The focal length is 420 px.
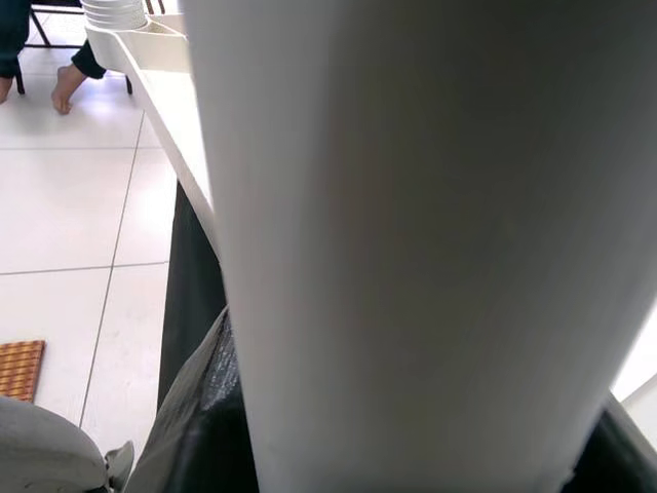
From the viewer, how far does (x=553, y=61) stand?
39 millimetres

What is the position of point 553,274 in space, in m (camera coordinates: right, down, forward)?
(0.026, 0.004, 0.048)

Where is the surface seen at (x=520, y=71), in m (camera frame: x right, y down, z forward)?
(0.019, -0.016, 0.040)

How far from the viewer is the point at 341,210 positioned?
0.05 meters

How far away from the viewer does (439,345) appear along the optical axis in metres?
0.05

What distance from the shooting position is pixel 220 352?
0.07m

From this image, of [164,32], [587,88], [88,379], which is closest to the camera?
[587,88]

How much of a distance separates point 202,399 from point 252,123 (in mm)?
40

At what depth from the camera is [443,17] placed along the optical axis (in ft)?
0.13

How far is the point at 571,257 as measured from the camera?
0.05 m

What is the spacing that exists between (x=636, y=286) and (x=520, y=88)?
0.103 feet

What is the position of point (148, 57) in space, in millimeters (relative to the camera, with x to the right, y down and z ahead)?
(-155, -159, 359)

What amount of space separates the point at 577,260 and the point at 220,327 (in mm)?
56

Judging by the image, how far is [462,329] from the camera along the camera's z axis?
0.05 metres

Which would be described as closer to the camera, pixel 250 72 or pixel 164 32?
pixel 250 72

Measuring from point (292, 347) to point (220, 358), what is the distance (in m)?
0.02

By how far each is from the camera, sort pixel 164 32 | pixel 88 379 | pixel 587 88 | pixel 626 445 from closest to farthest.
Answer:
pixel 587 88 < pixel 626 445 < pixel 164 32 < pixel 88 379

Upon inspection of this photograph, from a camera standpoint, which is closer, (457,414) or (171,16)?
(457,414)

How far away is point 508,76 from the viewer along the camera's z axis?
0.04 metres

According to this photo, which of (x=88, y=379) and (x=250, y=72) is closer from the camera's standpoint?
(x=250, y=72)

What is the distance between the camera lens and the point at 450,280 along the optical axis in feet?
0.16

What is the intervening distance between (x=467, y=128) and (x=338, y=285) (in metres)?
0.02

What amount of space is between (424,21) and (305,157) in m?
0.02
